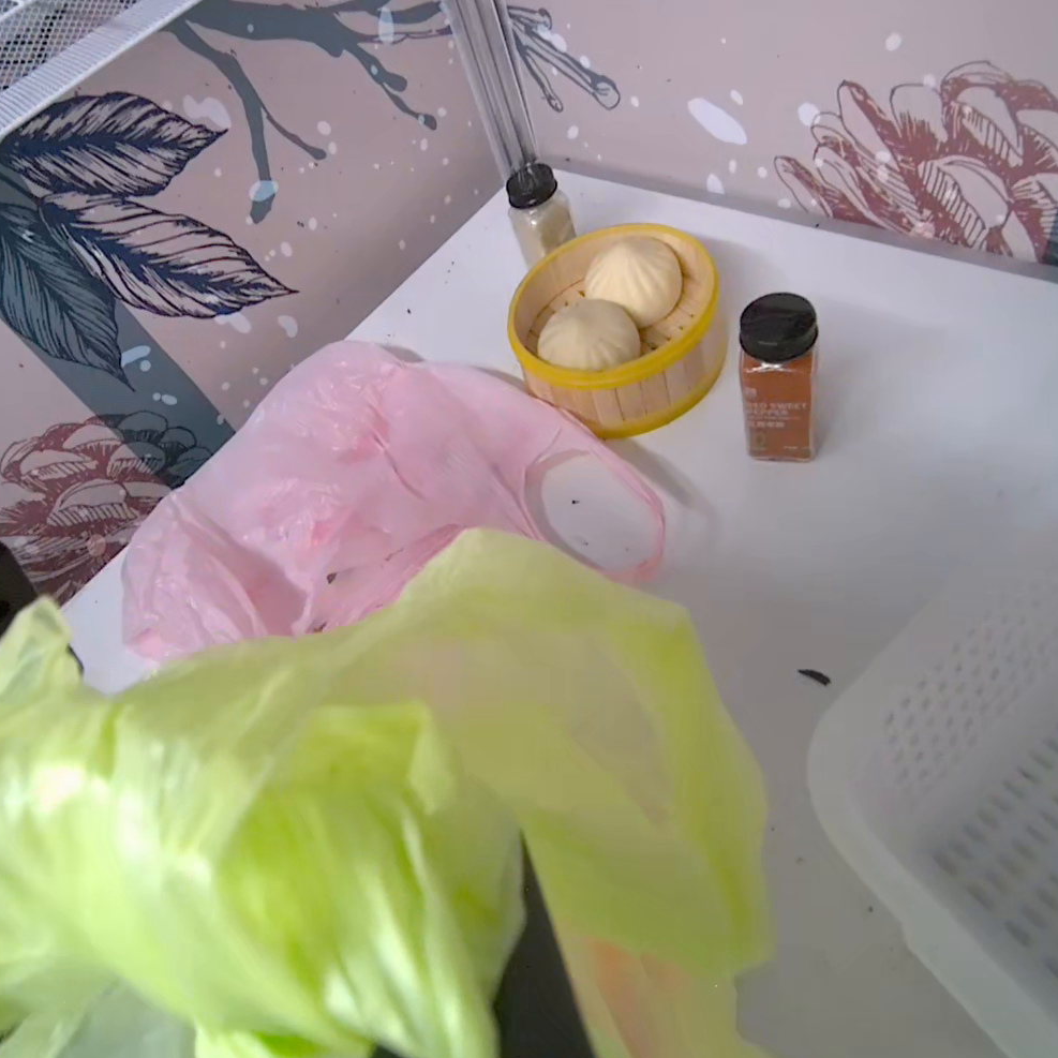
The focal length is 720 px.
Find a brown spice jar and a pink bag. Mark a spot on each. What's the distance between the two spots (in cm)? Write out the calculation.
Brown spice jar: at (779, 323), depth ≈ 42.5 cm
Pink bag: at (386, 451), depth ≈ 61.5 cm
Gap in the image plane ≈ 26.3 cm
Depth gap = 61.5 − 42.5 = 19.0 cm
Distance = √(gap in the image plane² + depth gap²) = √(26.3² + 19.0²) = 32.4 cm
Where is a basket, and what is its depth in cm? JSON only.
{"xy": [629, 398], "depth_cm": 52.1}
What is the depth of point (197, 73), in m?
0.638
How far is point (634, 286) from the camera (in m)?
0.556
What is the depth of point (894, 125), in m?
0.565
